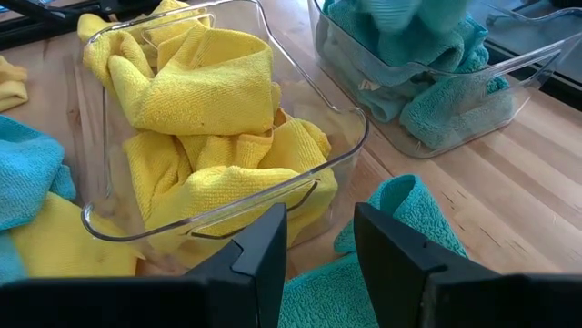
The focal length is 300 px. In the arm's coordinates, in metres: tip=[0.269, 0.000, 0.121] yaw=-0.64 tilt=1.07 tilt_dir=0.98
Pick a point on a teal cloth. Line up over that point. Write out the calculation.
Teal cloth: at (326, 300)
Spot straight below the gripper: (328, 316)
Offset right in the picture: about -0.002 m
Offset up in the picture: about 0.011 m
Picture right, in the arm's axes = (cos(yaw), sin(yaw)) = (cos(-0.64), sin(-0.64)) = (0.802, -0.597)
Picture up, in the arm's axes = (-sin(yaw), cos(yaw)) = (0.597, 0.802)
Move = offset right * picture right + offset up * picture up = -0.002 * (0.802, -0.597) + 0.011 * (0.597, 0.802) = (0.005, 0.010) m
New position = tip + move = (0.269, 0.000) + (0.005, 0.010) = (0.274, 0.010) m
Distance to move = sqrt(0.005^2 + 0.010^2) = 0.011 m
Lined up before the move (within 0.02 m)? 0.011 < 0.02, so yes
